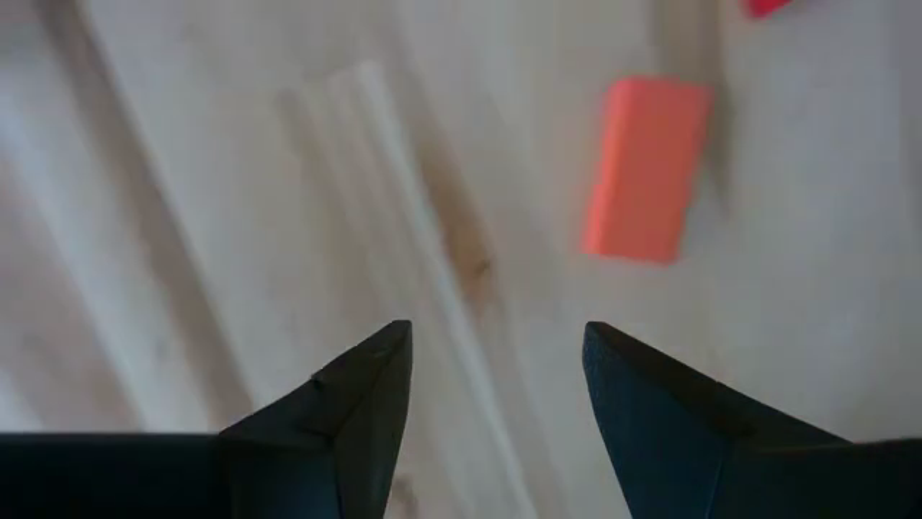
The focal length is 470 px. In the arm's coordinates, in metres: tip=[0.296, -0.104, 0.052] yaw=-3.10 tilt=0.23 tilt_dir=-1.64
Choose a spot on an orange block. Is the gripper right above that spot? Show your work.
Orange block: pixel (649, 170)
Going straight down, the gripper lands at: (486, 291)
Gap right in the picture: about 0.054 m
Gap up in the picture: about 0.044 m
Picture right, in the arm's axes = (cos(yaw), sin(yaw)) = (cos(-3.10), sin(-3.10)) = (-0.999, -0.042)
Picture up, in the arm's axes = (-sin(yaw), cos(yaw)) = (0.042, -0.999)
Move = gap right * picture right + gap up * picture up = 0.054 * (-0.999, -0.042) + 0.044 * (0.042, -0.999) = (-0.052, -0.046) m
Target = tip + move = (0.296, -0.104) + (-0.052, -0.046) = (0.244, -0.150) m
Length of the move = sqrt((-0.052)^2 + (-0.046)^2) = 0.069 m
Lined up (within 0.02 m)? 0.069 >= 0.02, so no
